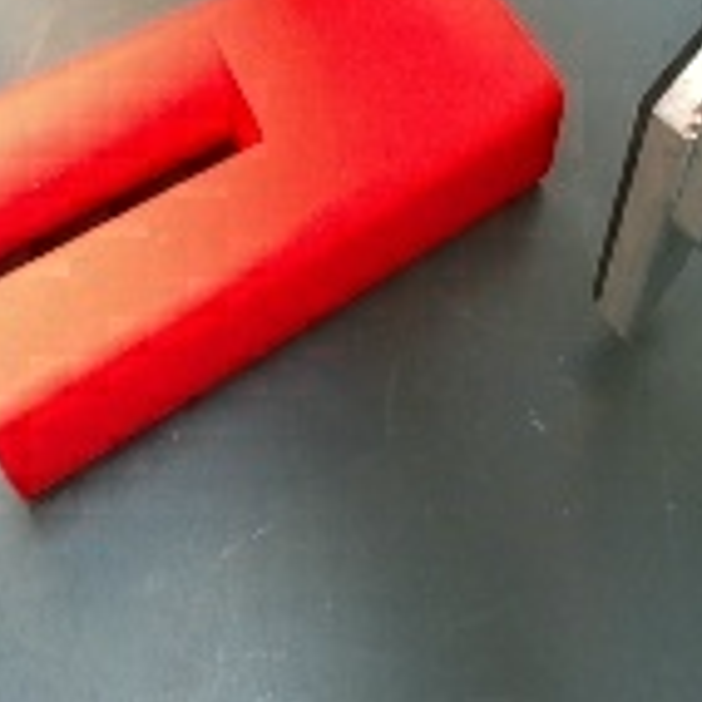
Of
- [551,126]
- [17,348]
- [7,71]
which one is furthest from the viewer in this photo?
[7,71]

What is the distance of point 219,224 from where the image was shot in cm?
12.0

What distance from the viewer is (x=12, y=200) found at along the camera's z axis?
0.13 metres

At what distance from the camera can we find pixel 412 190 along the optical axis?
0.410ft

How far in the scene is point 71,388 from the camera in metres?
0.11

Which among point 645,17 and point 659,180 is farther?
point 645,17

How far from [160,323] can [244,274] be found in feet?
0.04

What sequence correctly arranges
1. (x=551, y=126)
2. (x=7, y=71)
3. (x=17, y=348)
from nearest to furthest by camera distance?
(x=17, y=348) < (x=551, y=126) < (x=7, y=71)

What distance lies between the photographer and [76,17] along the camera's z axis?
0.17 m

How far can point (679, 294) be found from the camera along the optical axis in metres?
0.14

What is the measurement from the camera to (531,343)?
13.3 centimetres

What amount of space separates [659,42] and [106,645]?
0.14 metres

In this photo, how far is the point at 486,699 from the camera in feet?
0.36

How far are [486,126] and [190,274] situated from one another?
0.05 metres

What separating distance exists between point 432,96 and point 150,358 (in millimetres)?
56

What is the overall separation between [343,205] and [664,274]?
2.24 inches

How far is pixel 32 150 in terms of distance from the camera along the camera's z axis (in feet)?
0.42

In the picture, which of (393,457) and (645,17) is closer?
(393,457)

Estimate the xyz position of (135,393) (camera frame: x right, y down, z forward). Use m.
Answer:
(-0.032, 0.004, 0.119)

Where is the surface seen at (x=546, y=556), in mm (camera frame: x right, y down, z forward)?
(30, 23, 119)

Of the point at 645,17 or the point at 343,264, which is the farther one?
the point at 645,17

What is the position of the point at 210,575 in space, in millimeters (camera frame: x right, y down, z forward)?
(-21, 25, 119)

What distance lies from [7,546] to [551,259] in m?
0.10
